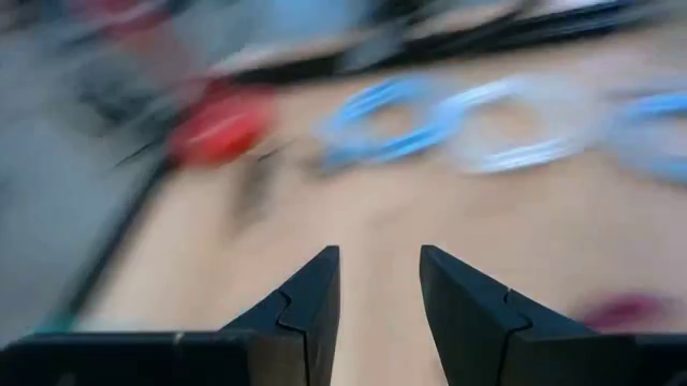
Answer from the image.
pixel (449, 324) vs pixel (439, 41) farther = pixel (439, 41)
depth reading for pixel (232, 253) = 39.5 centimeters
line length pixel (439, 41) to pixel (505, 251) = 38.6 centimeters
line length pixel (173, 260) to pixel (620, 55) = 63.9 centimeters
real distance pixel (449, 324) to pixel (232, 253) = 34.9 centimeters
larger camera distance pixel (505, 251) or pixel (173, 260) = pixel (173, 260)
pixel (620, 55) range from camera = 46.7 centimeters
